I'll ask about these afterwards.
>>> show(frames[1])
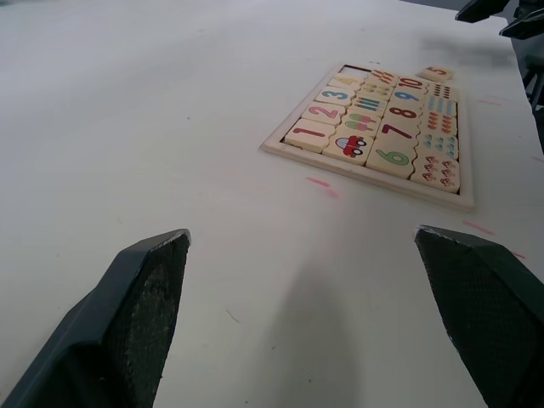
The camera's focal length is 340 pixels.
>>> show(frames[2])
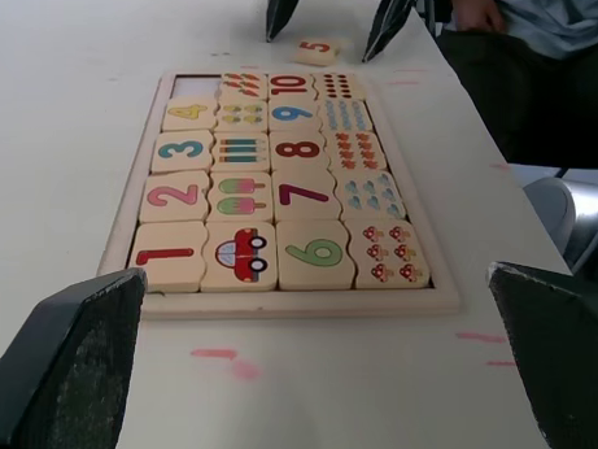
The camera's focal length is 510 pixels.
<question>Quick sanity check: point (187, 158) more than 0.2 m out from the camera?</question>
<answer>Yes.</answer>
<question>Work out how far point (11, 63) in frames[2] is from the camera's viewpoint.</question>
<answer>Somewhere near 0.324 m.</answer>
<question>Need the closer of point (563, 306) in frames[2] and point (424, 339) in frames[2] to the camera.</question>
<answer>Point (563, 306) in frames[2] is the nearer one.</answer>
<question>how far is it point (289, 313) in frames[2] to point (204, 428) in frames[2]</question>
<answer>About 0.049 m.</answer>
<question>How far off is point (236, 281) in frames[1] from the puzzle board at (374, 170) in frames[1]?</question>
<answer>Roughly 0.116 m in a straight line.</answer>
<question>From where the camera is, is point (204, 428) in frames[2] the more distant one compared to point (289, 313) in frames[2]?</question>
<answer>No.</answer>
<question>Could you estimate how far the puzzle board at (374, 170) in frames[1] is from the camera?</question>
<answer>0.206 m.</answer>
